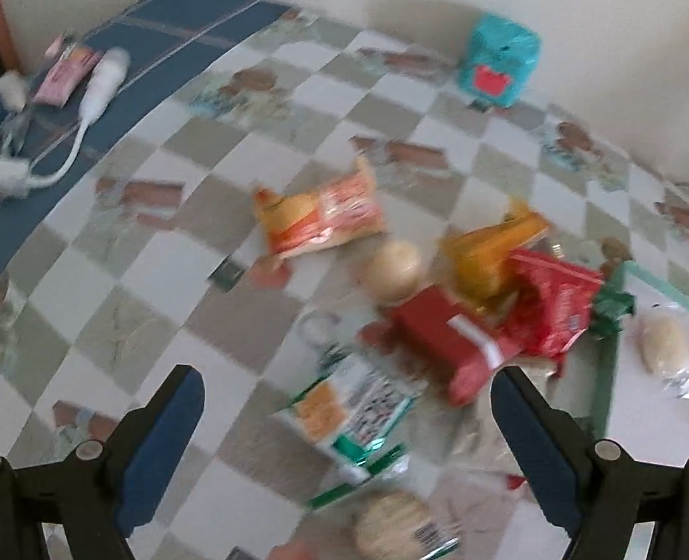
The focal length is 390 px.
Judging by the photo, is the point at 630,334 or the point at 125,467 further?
the point at 630,334

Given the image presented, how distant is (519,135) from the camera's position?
1.271ft

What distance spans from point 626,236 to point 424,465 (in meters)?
0.325

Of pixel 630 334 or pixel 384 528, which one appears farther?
pixel 630 334

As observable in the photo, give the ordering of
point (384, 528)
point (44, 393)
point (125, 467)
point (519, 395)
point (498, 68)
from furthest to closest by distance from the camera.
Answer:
point (498, 68) > point (44, 393) > point (384, 528) > point (519, 395) > point (125, 467)

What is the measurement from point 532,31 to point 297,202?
1.200 feet

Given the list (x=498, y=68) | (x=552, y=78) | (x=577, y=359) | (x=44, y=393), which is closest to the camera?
(x=44, y=393)

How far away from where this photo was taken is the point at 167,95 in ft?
1.168

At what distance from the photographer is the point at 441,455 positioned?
232mm

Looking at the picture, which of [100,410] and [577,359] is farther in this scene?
[577,359]

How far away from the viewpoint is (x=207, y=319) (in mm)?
256

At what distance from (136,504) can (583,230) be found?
1.322 ft

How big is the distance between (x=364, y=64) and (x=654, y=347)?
0.433 meters

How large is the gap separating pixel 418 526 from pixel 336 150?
306mm

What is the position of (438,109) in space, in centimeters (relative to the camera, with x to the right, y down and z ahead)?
(10.4, -18.6, 38.8)

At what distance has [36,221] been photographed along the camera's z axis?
27.1cm

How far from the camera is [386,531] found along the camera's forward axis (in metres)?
0.190

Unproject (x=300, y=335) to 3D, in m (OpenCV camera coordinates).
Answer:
(-0.030, 0.038, 0.260)

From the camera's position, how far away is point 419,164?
343 millimetres

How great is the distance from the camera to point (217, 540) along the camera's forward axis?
19.1 cm

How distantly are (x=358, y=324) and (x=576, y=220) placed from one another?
0.827ft

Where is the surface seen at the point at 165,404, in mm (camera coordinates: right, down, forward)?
(-44, 31, 86)

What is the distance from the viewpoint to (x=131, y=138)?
12.71 inches
